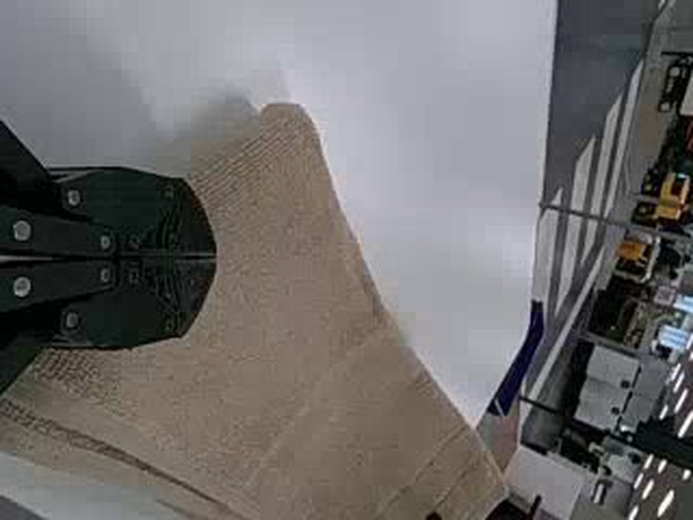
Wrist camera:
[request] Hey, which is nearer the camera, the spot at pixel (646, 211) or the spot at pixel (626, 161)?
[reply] The nearer one is the spot at pixel (626, 161).
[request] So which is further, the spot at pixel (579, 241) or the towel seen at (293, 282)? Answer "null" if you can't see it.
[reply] The more distant is the spot at pixel (579, 241).
